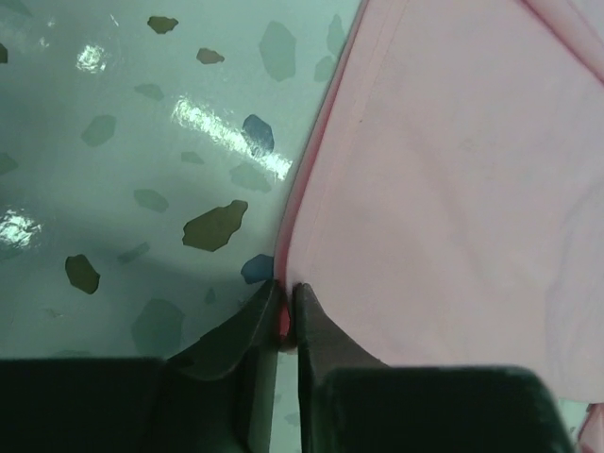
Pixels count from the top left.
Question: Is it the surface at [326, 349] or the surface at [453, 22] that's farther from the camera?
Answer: The surface at [453, 22].

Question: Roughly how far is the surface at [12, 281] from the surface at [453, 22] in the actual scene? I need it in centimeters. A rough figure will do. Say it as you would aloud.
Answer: Twenty centimetres.

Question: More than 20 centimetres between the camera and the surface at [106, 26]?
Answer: No.

